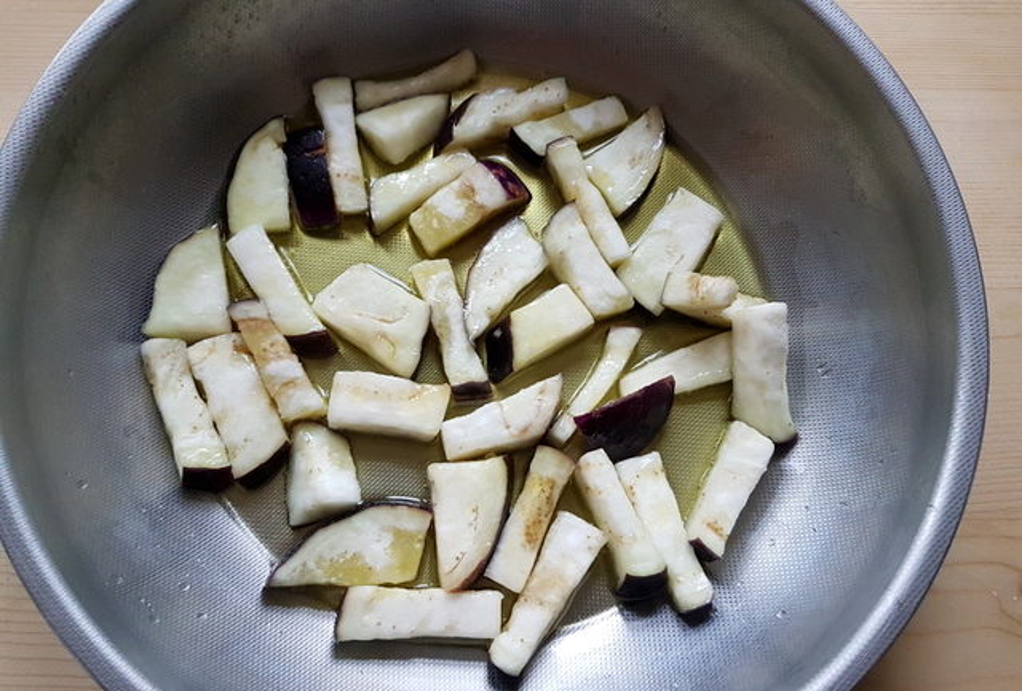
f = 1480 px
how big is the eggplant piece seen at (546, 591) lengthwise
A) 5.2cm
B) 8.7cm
A
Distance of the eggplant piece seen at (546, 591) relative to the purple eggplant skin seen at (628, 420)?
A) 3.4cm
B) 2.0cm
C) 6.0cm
C
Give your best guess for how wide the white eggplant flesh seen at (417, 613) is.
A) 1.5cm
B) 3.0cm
A
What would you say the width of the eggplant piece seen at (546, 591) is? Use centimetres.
1.5cm
